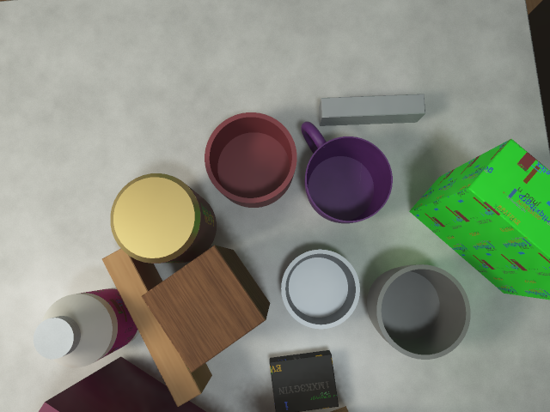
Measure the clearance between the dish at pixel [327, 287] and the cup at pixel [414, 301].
Roughly 1.1 centimetres
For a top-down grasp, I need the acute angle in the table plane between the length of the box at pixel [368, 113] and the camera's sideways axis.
Roughly 2 deg
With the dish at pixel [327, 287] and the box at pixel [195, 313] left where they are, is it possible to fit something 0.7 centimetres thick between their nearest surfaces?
Yes
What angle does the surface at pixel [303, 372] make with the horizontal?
Roughly 0 deg
